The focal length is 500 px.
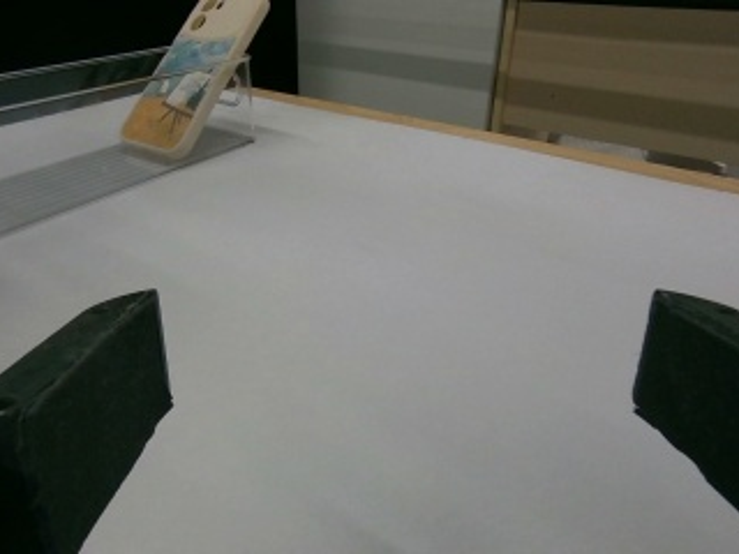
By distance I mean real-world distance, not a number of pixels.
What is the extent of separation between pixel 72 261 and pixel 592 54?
1.388 meters

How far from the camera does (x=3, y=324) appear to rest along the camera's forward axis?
0.779 feet

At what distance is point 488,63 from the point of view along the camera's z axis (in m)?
1.437

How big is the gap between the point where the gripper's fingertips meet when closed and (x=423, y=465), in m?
0.086

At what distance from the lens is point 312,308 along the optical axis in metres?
0.249

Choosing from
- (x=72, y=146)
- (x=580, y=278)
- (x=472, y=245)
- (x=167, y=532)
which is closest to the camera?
(x=167, y=532)

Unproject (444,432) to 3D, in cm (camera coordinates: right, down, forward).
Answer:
(2.8, 5.7, 18.5)

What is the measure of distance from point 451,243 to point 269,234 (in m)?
0.112

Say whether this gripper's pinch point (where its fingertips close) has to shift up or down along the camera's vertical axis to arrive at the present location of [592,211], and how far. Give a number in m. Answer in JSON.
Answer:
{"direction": "up", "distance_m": 0.051}

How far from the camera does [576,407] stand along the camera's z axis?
197 mm

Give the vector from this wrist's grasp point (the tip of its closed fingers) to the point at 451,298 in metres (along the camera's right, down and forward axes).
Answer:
(0.036, 0.005, 0.144)

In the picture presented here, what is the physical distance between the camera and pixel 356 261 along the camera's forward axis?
286mm

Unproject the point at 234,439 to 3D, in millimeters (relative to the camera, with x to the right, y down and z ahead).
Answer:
(-50, 60, 182)

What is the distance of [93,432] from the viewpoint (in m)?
0.066

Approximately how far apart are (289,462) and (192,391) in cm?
5.5

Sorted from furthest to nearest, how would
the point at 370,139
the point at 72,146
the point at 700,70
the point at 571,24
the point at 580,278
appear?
the point at 571,24 → the point at 700,70 → the point at 370,139 → the point at 72,146 → the point at 580,278

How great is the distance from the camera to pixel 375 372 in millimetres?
212

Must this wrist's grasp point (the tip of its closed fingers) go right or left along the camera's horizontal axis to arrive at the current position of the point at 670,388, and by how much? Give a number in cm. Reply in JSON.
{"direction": "right", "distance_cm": 4.8}

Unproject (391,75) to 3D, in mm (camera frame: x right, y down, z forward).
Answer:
(70, -650, 1614)

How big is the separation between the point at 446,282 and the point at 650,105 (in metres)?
1.305

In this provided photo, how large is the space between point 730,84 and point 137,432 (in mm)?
1486

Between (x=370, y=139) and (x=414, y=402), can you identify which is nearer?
(x=414, y=402)

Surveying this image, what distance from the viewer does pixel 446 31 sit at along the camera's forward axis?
1.458 meters

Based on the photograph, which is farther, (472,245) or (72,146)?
(72,146)

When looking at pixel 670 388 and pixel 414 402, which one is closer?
pixel 670 388

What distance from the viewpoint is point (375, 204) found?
34.9cm

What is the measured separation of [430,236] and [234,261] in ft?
0.389
